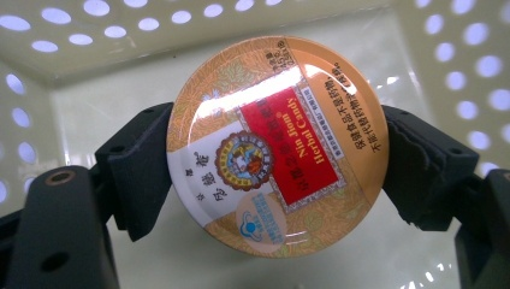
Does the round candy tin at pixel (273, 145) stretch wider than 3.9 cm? Yes
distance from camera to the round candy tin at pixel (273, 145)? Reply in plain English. The round candy tin at pixel (273, 145) has a depth from the camera of 0.082 m.
